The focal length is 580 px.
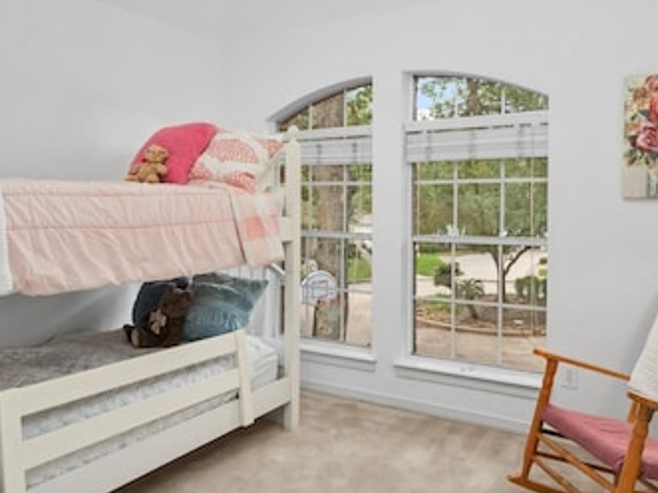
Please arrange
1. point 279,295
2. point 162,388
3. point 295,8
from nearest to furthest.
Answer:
point 162,388, point 295,8, point 279,295

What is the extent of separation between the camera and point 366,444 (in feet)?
9.58

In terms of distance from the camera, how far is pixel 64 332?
3222 mm

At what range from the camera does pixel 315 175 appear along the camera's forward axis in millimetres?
3904

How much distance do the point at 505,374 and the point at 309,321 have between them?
1.42 m

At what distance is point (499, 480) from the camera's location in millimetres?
2529

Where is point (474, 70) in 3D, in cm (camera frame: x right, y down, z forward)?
(78, -95, 302)

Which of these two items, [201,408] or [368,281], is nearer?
[201,408]

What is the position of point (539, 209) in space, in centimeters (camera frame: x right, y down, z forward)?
(116, -20, 310)

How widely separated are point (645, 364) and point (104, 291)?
2.76m

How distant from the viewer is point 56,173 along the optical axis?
312cm

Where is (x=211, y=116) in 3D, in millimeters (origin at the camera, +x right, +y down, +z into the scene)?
(-785, -891, 3945)

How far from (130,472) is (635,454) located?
5.83ft

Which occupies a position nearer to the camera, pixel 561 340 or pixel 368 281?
pixel 561 340

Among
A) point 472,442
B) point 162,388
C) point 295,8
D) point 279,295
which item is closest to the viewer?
point 162,388

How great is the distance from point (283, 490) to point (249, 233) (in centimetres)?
112

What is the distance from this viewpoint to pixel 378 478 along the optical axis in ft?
8.42

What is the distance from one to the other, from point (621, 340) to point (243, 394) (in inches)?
71.2

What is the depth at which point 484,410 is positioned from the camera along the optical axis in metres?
3.17

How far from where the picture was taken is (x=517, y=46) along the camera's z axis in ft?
9.48

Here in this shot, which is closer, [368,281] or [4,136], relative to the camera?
[4,136]

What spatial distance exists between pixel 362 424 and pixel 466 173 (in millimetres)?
1501

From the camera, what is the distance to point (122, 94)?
3392mm
